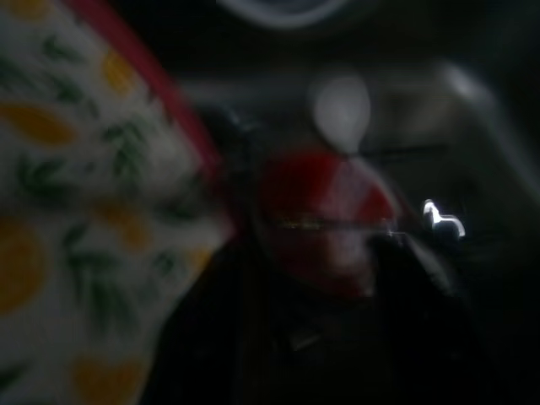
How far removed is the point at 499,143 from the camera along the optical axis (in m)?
0.396

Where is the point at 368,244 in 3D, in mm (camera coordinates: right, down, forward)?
(29, 14, 105)

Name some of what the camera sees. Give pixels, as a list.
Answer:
- patterned plate (77, 219)

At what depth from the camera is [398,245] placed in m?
0.098

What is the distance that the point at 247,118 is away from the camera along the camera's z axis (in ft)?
1.068

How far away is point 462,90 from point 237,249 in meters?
0.419

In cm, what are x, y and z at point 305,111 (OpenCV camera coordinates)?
(3.2, -8.9, 35.0)

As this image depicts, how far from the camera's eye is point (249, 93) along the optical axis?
1.120 ft

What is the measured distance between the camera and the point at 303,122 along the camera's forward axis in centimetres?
34.4

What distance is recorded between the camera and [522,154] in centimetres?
39.2

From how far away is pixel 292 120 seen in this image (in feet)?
1.121

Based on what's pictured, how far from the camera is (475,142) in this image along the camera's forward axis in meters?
0.393

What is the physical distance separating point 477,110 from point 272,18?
0.269 metres
